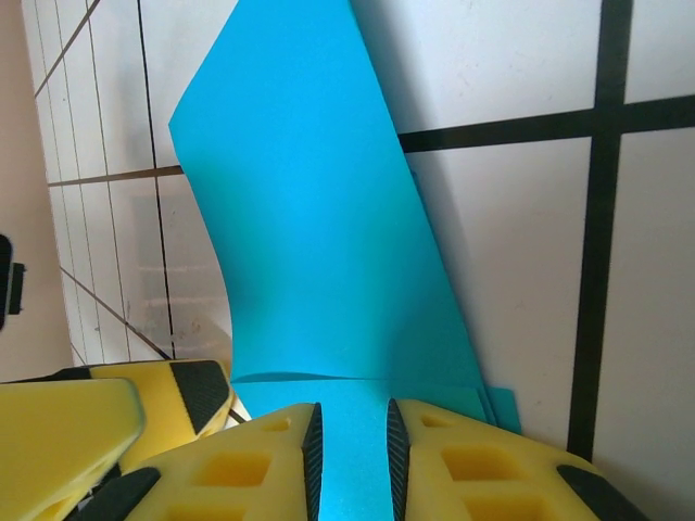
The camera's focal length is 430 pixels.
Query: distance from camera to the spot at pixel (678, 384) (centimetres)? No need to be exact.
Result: It's roughly 6 centimetres from the lens.
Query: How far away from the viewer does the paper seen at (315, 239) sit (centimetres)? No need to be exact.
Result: Somewhere near 11 centimetres.
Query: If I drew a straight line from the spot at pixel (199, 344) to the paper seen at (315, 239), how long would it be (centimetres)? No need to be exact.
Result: About 11 centimetres, straight-line.
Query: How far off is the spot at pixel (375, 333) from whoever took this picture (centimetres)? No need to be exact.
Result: Maybe 10 centimetres.
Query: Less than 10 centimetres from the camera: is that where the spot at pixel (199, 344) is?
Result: no
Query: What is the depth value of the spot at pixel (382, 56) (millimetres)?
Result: 90 millimetres from the camera.
